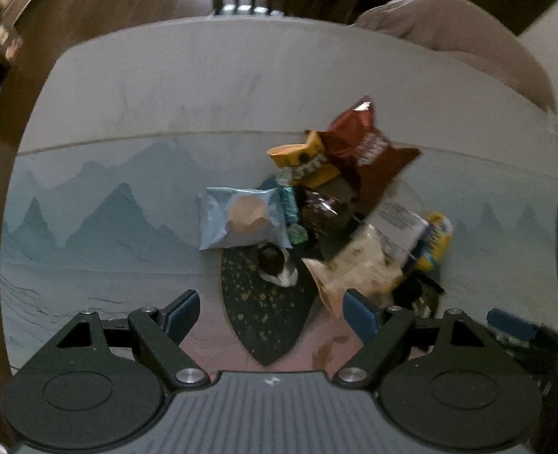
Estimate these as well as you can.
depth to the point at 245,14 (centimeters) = 68
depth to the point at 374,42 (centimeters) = 32
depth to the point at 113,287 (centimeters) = 24
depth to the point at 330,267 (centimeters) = 24
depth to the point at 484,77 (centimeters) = 35
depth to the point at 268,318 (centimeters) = 25
